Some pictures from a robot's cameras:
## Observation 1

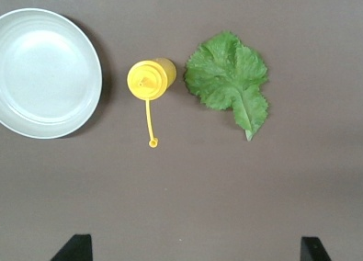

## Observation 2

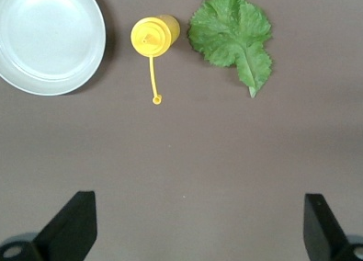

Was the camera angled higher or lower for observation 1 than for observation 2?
Higher.
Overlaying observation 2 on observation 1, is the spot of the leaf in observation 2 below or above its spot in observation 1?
Above.
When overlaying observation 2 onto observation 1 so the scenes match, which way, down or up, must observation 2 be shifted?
Down.
